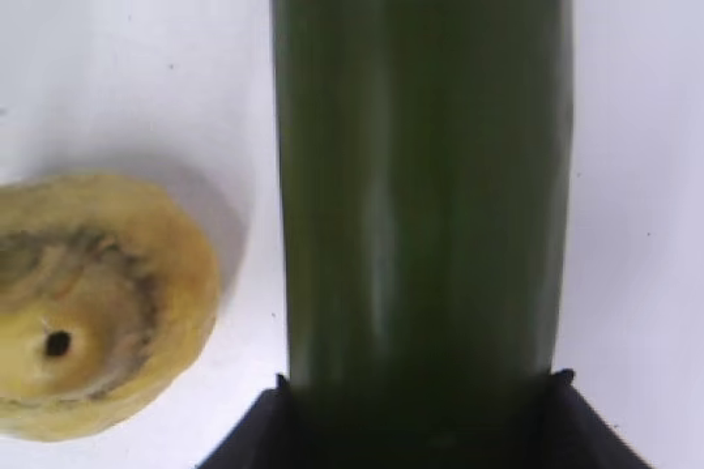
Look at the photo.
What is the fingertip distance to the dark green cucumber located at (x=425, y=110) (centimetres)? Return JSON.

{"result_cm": 6.0}

